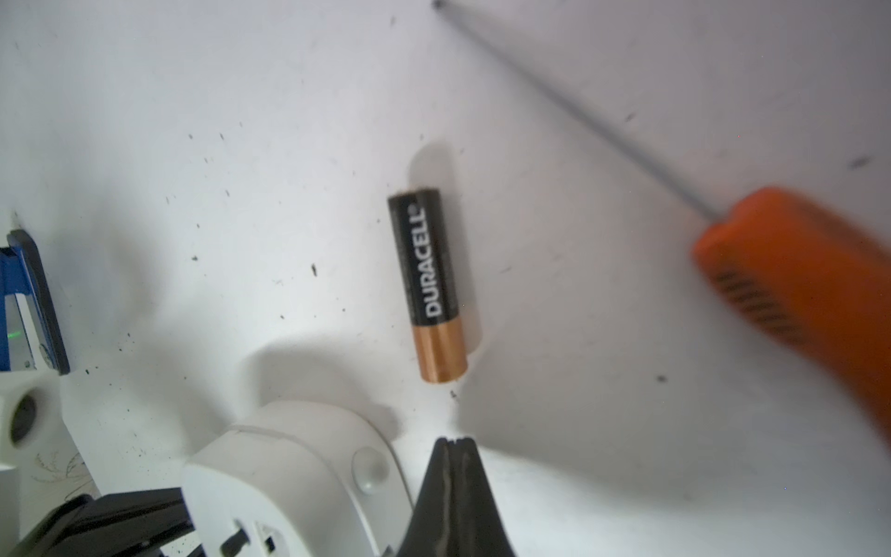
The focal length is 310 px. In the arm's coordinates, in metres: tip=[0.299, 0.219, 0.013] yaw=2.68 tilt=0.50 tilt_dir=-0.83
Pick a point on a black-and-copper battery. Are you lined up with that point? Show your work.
Black-and-copper battery: pixel (416, 207)
Spot straight below the gripper: (467, 427)
Error right in the image ≈ -0.009 m
Error up in the image ≈ 0.069 m
Image right, in the arm's axes = (cos(yaw), sin(yaw)) = (cos(2.68), sin(2.68)) = (-0.895, 0.445)
Image up, in the arm's axes = (-sin(yaw), cos(yaw)) = (-0.445, -0.895)
Move = error right * image right + error up * image up = -0.009 * (-0.895, 0.445) + 0.069 * (-0.445, -0.895) = (-0.023, -0.066) m
Target = tip + move = (0.299, 0.219) + (-0.023, -0.066) = (0.276, 0.153) m
Length of the move = sqrt((-0.023)^2 + (-0.066)^2) = 0.070 m
Lined up (within 0.02 m)? 0.070 >= 0.02, so no
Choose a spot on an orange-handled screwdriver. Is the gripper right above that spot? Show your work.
Orange-handled screwdriver: pixel (799, 271)
Spot straight below the gripper: (467, 427)
Error right in the image ≈ 0.062 m
Error up in the image ≈ 0.063 m
Image right, in the arm's axes = (cos(yaw), sin(yaw)) = (cos(2.68), sin(2.68)) = (-0.895, 0.445)
Image up, in the arm's axes = (-sin(yaw), cos(yaw)) = (-0.445, -0.895)
Move = error right * image right + error up * image up = 0.062 * (-0.895, 0.445) + 0.063 * (-0.445, -0.895) = (-0.084, -0.029) m
Target = tip + move = (0.299, 0.219) + (-0.084, -0.029) = (0.215, 0.190) m
Length of the move = sqrt((-0.084)^2 + (-0.029)^2) = 0.089 m
Lined up (within 0.02 m)? 0.089 >= 0.02, so no
